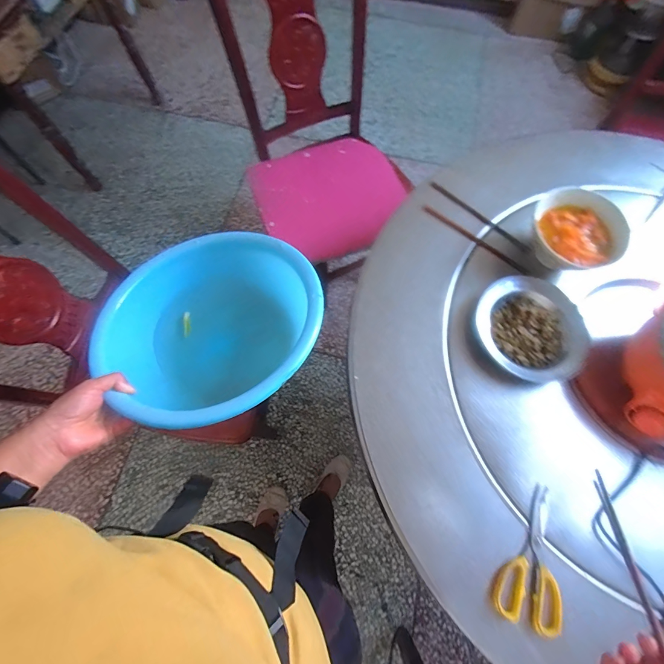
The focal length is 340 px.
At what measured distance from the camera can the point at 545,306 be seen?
631mm

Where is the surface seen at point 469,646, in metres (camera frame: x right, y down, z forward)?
(0.424, 0.970, 1.062)

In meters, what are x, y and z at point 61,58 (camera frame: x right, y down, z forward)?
(-1.368, -1.383, 1.743)

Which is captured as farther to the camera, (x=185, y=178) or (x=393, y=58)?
(x=393, y=58)

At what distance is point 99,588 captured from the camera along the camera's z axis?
0.595 feet

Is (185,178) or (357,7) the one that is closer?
(357,7)

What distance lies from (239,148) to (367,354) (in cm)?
146.1

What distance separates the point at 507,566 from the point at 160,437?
44.99 inches

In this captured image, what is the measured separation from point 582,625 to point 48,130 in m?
2.17

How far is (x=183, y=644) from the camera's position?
0.574 ft

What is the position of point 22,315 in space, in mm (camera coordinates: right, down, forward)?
(-632, -34, 702)

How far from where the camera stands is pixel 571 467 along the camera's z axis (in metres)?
0.54

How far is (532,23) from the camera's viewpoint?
1.87m

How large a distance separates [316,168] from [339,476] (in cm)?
102.0

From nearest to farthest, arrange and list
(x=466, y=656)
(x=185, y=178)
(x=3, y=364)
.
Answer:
(x=466, y=656) → (x=3, y=364) → (x=185, y=178)

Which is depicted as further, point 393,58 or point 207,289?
point 393,58

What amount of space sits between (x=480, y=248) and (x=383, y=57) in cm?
169.6

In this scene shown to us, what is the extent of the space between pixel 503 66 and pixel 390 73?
631mm

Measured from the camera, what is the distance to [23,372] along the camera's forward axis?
1.35 metres

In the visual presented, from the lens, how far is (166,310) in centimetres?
53.7

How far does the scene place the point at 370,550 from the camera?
3.731ft

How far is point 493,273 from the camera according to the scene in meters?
0.67

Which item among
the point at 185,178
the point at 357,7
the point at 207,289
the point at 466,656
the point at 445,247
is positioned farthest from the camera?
the point at 185,178
